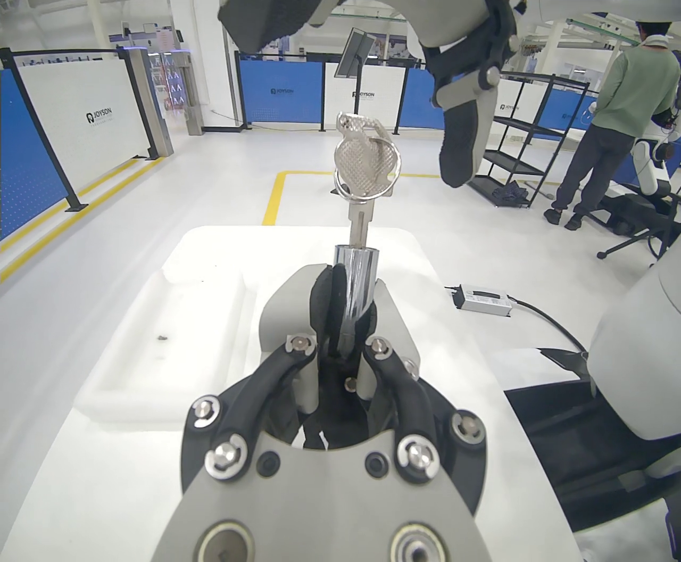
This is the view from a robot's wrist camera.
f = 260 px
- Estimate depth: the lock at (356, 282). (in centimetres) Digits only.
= 10.6
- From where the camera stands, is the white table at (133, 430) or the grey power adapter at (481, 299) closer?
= white table
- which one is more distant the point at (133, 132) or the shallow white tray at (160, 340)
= point at (133, 132)
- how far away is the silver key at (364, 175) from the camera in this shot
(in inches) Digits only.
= 4.1
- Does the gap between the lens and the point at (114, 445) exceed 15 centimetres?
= Yes
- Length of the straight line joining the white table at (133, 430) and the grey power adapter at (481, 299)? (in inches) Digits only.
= 58.8
